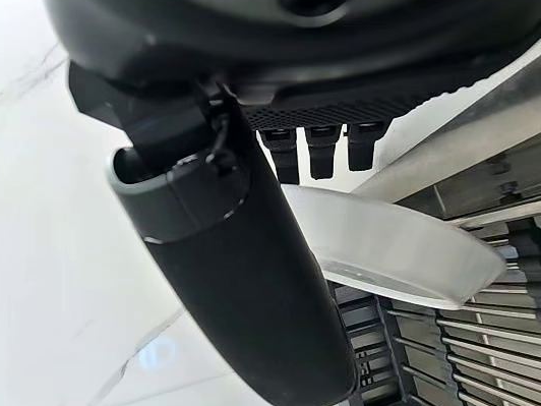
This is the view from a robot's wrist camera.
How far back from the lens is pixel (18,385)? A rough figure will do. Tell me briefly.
Somewhere near 42 cm.

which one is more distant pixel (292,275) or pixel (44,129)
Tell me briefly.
Pixel (44,129) is deeper.

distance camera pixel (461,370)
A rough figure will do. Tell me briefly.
Pixel (461,370) sits about 24 cm away.

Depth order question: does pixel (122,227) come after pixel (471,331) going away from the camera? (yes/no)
yes

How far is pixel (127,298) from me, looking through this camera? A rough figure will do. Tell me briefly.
Looks like 46 cm.

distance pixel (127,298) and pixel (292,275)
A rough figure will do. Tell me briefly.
Roughly 47 cm in a straight line.

